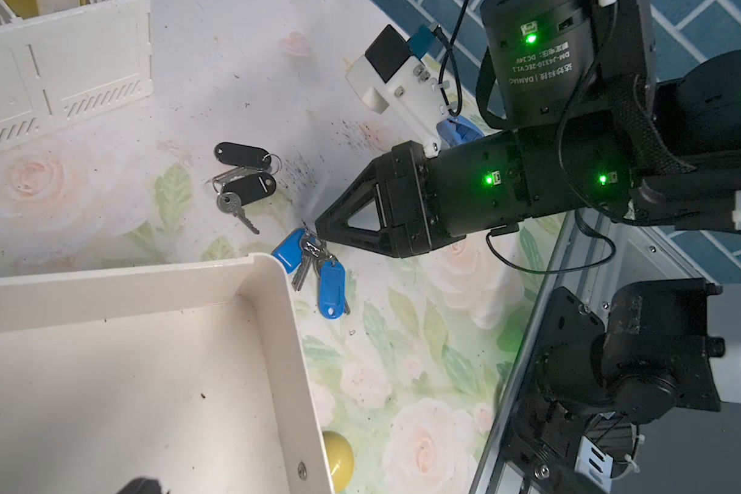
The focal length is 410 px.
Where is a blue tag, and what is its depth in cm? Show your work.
Location: (330, 292)
Edge pixels: (331, 261), (331, 319)
Apparent size = 319 - 261 = 58 px
Real size: about 4.7 cm
Distance = focal length * real size / apparent size = 410 * 4.7 / 58 = 33.2 cm
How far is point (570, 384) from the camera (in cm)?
36.5
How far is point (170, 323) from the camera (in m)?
0.261
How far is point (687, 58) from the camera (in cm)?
44.1
